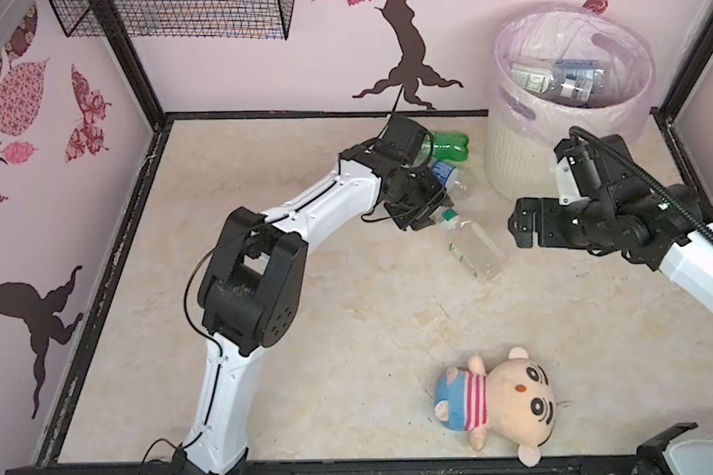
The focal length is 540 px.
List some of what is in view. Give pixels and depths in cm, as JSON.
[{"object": "cartoon boy plush doll", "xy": [512, 402], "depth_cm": 76.3}]
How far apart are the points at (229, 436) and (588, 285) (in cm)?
64.6
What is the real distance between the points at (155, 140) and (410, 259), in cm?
67.8
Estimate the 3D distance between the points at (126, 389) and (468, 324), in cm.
56.3
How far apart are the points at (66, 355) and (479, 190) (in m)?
0.80
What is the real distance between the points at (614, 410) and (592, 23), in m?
0.66
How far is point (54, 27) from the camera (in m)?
0.86
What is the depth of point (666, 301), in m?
0.95
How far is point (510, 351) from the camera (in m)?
0.83
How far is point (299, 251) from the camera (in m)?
0.55
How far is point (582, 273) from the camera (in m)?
0.97
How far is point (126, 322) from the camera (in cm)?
92.3
